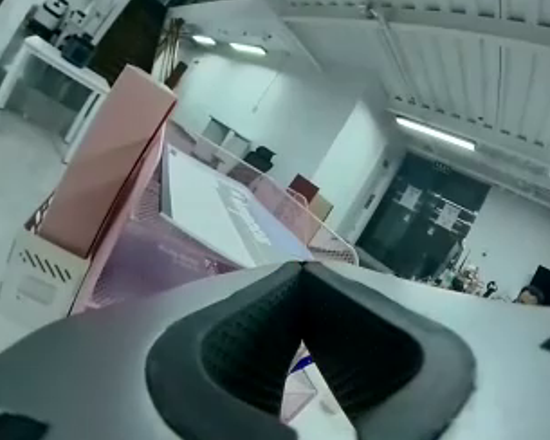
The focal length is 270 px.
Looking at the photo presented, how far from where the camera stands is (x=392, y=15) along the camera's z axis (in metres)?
1.863

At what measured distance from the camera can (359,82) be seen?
3393mm

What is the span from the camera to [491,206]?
12.337 ft

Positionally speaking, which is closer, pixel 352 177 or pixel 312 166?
pixel 312 166

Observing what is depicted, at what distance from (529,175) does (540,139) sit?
929 millimetres

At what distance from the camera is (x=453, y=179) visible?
4022 mm

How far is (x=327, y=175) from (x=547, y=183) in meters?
3.317

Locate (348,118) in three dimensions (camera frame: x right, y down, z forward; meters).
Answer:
(1.020, -1.363, 3.442)

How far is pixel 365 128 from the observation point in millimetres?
3751

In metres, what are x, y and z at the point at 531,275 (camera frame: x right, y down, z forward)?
(3.817, 1.152, 3.332)

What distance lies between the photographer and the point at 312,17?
2.476 m

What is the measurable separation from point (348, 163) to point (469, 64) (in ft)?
7.251

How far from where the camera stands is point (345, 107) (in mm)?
3477

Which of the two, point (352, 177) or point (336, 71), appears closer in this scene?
point (336, 71)

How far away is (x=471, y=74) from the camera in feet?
6.891

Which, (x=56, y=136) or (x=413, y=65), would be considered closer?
(x=56, y=136)

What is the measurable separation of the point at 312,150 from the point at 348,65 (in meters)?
1.460

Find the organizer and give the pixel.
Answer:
(38, 275)
